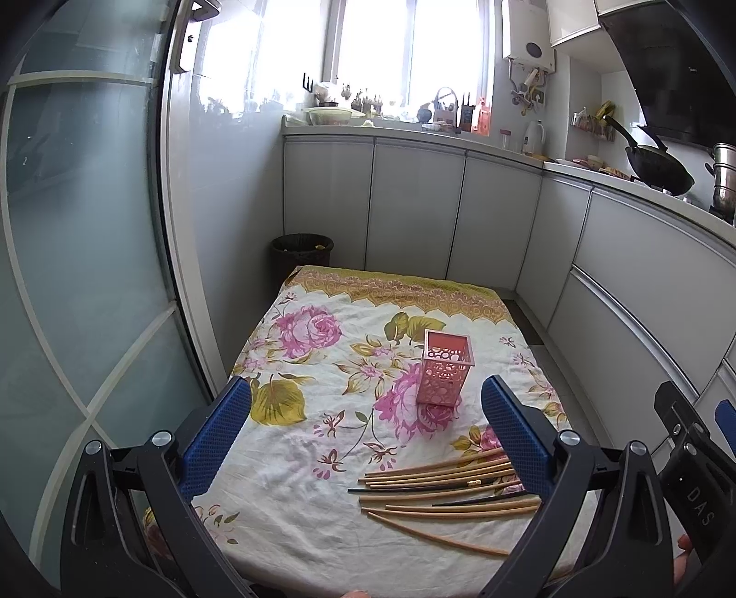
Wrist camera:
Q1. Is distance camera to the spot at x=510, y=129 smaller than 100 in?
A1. Yes.

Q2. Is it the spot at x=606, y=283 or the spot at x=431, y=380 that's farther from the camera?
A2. The spot at x=606, y=283.

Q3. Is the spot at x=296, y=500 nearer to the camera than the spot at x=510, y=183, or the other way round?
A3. The spot at x=296, y=500.

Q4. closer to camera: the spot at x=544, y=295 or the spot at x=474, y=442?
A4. The spot at x=474, y=442.

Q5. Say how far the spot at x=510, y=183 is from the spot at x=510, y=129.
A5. 25.9 in.

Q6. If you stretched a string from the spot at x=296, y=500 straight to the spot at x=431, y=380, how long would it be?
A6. 10.3 in.

